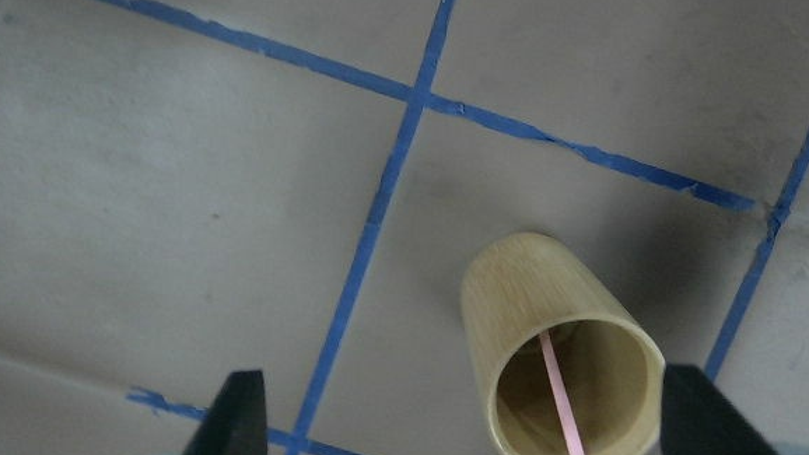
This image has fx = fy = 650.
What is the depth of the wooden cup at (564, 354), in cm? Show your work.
Physical size ≈ 7.9 cm
Opposite edges: (476, 374), (648, 336)
Size in pixels = √((648 - 476)² + (374 - 336)²) = 176 px
Depth = focal length × physical size / size in pixels = 650 × 7.9 / 176 = 29.2 cm
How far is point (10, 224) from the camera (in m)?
0.395
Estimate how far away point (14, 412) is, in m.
0.412
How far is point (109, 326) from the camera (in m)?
0.405
